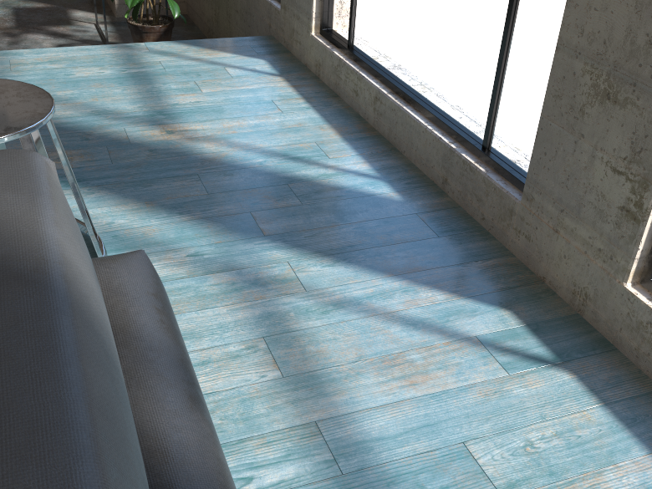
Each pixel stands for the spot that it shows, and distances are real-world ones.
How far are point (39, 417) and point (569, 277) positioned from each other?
1683mm

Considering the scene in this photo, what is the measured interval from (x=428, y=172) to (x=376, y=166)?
196mm

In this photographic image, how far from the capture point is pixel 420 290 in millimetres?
2102

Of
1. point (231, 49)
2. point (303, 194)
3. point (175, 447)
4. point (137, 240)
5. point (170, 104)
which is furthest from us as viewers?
point (231, 49)

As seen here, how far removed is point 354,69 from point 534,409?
6.30ft

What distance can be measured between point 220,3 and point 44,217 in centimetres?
445

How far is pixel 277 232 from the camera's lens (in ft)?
7.65

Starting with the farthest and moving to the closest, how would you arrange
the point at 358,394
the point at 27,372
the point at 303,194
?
1. the point at 303,194
2. the point at 358,394
3. the point at 27,372

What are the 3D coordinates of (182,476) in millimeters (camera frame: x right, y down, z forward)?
(-197, 318, 1007)

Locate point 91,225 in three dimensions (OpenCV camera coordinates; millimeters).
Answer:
(-692, -56, 2183)

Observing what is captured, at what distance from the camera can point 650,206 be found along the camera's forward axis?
69.2 inches

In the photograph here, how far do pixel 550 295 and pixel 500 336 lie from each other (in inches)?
10.7

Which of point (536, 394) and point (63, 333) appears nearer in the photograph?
point (63, 333)

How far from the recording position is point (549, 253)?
2.13m

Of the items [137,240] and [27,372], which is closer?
[27,372]

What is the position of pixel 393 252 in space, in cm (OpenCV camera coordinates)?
(21, 2, 227)

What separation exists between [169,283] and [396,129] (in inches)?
49.3

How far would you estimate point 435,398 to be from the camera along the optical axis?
67.9 inches

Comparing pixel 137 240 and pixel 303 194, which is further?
pixel 303 194

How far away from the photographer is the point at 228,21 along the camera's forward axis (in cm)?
499

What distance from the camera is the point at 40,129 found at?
114 inches

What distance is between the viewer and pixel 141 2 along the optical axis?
4810 mm

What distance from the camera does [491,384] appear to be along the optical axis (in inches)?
70.0
